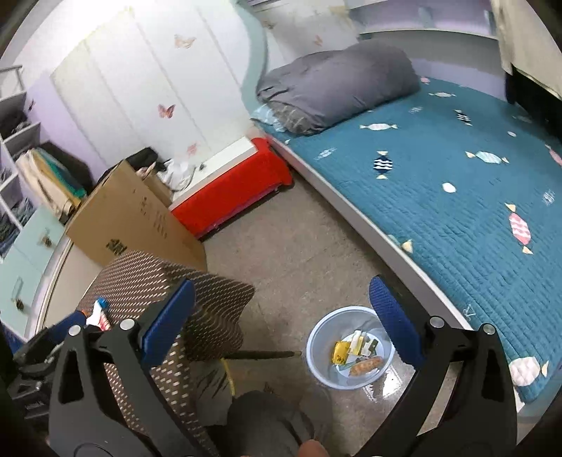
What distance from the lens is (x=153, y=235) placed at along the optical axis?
95.4 cm

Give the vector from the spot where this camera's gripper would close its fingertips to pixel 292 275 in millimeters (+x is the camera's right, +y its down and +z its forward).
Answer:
(49, 252, 916)

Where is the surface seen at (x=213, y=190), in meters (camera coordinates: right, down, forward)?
(-0.434, -0.167, 1.302)

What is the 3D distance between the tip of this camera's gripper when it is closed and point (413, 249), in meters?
0.44

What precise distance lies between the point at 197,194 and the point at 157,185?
281 millimetres

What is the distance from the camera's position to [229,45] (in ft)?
3.63

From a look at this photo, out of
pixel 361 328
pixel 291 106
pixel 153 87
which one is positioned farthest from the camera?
pixel 153 87

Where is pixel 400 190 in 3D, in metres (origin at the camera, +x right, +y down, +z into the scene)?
(0.346, -0.077, 0.566)

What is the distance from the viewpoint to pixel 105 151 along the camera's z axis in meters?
1.15

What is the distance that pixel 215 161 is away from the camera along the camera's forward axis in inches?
55.46

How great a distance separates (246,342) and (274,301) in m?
0.25

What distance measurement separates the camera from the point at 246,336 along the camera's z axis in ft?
2.95

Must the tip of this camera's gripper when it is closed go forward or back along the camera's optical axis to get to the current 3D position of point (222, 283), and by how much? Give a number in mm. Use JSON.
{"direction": "forward", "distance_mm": 320}

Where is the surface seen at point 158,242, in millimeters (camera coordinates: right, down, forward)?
(-638, 131, 985)

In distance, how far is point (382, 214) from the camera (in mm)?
542

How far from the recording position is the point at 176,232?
3.887 feet

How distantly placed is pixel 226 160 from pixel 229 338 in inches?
45.24

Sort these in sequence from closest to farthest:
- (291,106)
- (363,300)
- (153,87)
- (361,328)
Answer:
(361,328) < (363,300) < (291,106) < (153,87)

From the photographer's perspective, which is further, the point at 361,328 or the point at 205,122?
the point at 205,122

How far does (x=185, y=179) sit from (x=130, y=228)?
56.7 centimetres

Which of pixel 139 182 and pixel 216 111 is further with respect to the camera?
pixel 216 111

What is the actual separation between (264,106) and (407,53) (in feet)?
3.80

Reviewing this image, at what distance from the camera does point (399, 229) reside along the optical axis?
1.599ft

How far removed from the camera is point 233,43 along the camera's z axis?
1105mm

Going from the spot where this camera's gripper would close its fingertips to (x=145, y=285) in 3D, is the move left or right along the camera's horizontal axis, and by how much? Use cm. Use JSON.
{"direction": "left", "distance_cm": 22.7}

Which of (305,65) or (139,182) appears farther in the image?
(305,65)

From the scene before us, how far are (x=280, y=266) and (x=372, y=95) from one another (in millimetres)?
1014
